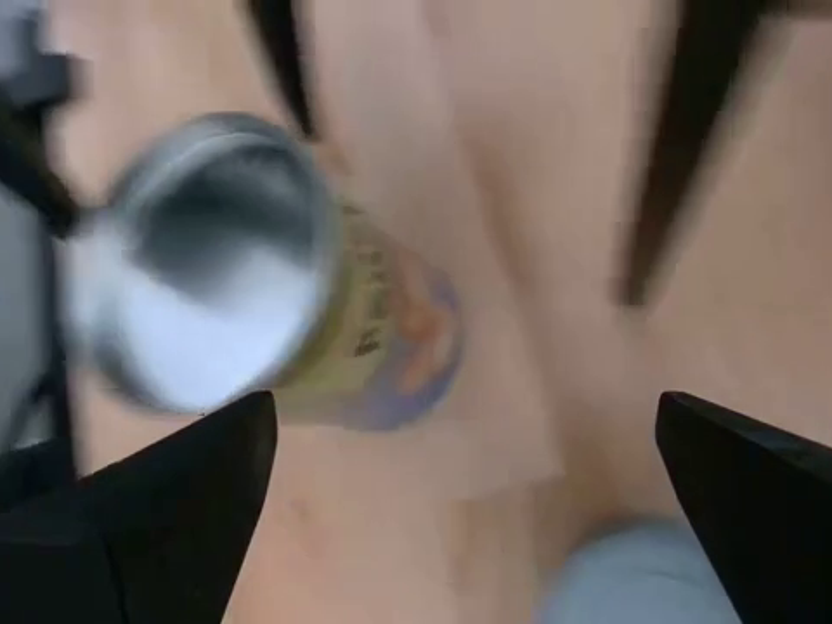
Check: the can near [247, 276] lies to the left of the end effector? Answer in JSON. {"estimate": true}
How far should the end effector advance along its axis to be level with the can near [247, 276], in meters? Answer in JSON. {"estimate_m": 0.011}
